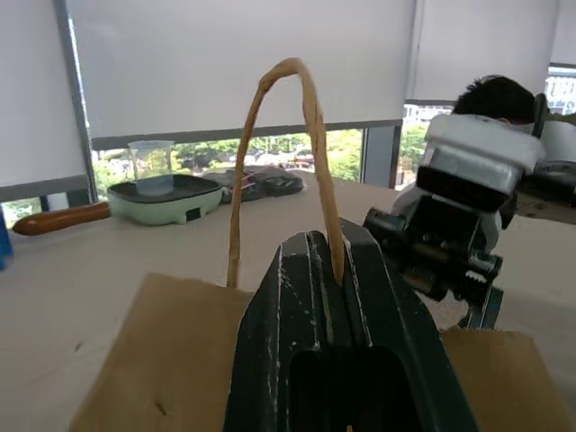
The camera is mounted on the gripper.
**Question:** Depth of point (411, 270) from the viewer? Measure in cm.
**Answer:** 20.7 centimeters

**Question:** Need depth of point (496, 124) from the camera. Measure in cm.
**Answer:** 16.2 centimeters

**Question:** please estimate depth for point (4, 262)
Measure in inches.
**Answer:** 17.5 inches

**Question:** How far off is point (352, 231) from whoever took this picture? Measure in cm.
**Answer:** 7.9 centimeters

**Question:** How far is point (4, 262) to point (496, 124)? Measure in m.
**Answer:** 0.546 meters

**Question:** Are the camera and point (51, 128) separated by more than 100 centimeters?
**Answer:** nope

